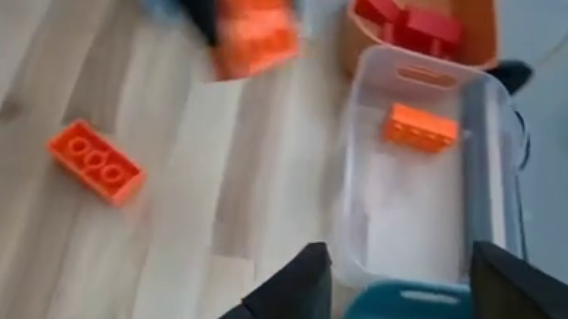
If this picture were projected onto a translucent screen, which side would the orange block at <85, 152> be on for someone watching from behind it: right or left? right
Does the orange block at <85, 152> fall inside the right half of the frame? no
